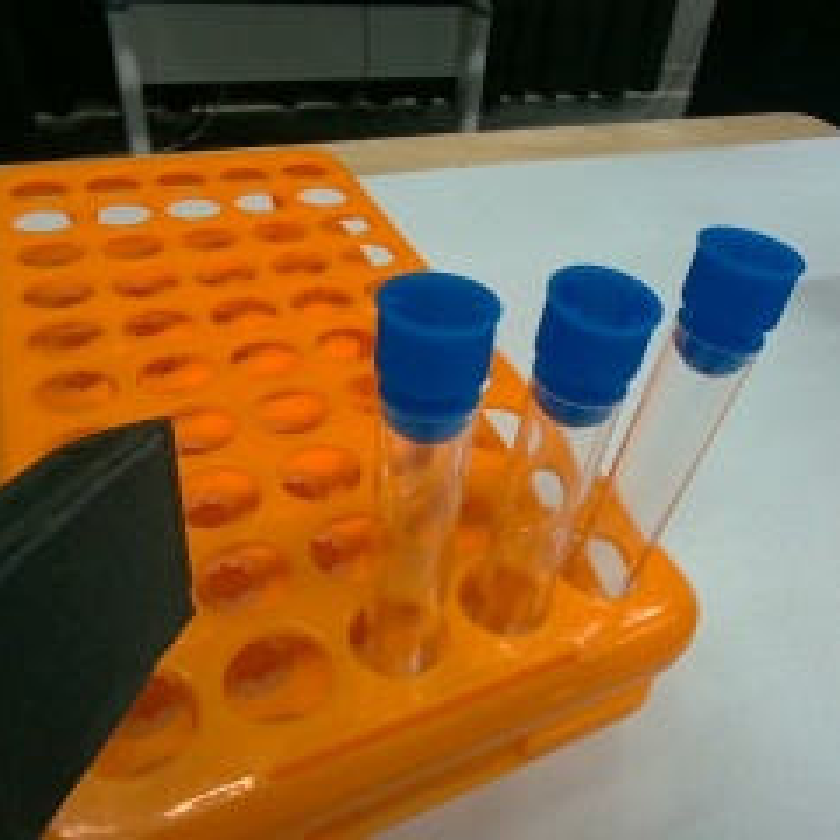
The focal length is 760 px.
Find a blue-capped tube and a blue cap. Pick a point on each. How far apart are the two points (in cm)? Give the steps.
Blue-capped tube: at (603, 309), depth ~ 10.7 cm
Blue cap: at (439, 306), depth ~ 10.0 cm
Gap across the image ~ 2.3 cm
Depth gap = 10.7 - 10.0 = 0.7 cm
Distance = sqrt(gap across the image**2 + depth gap**2) = sqrt(2.3**2 + 0.7**2) = 2.4 cm
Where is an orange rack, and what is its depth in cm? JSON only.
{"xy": [183, 271], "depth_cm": 22.5}
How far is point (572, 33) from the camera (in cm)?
233.8
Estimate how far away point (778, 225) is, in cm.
42.7
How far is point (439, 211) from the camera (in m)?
0.38
